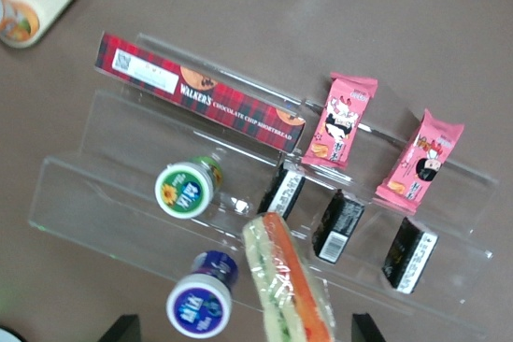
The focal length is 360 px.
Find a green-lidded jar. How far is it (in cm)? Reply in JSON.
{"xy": [186, 188], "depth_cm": 35.3}
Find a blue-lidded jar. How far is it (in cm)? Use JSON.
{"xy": [200, 301], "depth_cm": 31.1}
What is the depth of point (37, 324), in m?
0.584
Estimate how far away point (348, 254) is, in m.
0.541
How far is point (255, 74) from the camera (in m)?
0.493
